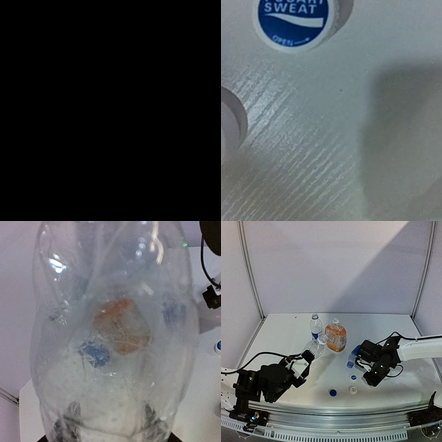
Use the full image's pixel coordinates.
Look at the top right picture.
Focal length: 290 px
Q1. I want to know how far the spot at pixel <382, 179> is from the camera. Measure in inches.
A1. 4.9 inches

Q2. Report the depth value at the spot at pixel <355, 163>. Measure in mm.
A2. 124 millimeters

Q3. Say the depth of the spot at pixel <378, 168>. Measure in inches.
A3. 4.9 inches

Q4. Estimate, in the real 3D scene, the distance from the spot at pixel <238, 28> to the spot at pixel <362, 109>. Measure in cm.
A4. 6.0 centimeters

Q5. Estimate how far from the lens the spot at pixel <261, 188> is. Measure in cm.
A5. 13.0 centimeters

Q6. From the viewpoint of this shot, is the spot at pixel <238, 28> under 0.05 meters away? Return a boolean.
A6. false

